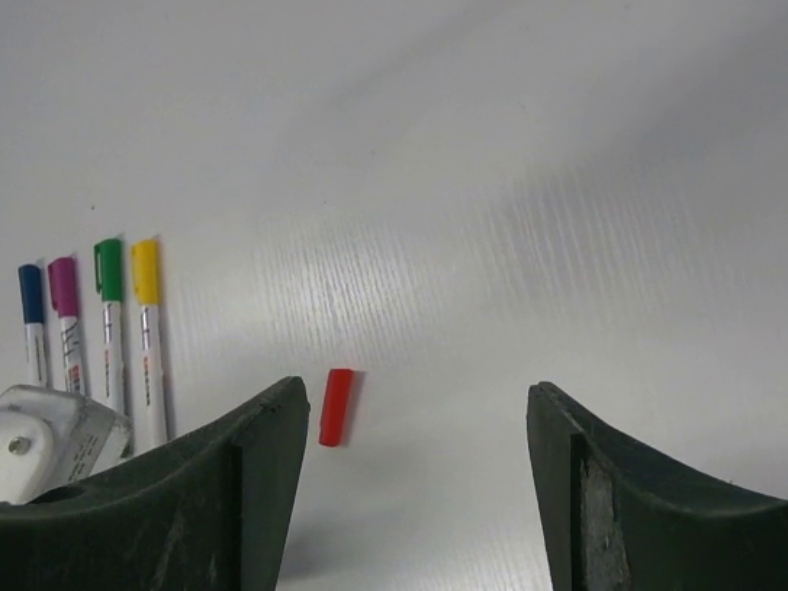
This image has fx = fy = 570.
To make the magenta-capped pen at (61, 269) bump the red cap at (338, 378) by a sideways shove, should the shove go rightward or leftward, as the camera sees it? rightward
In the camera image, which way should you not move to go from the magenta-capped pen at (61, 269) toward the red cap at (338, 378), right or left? left
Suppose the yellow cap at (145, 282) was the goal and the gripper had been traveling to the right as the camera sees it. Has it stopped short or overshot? overshot
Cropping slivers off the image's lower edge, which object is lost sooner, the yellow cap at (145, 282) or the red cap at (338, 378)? the red cap
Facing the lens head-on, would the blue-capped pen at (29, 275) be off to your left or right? right
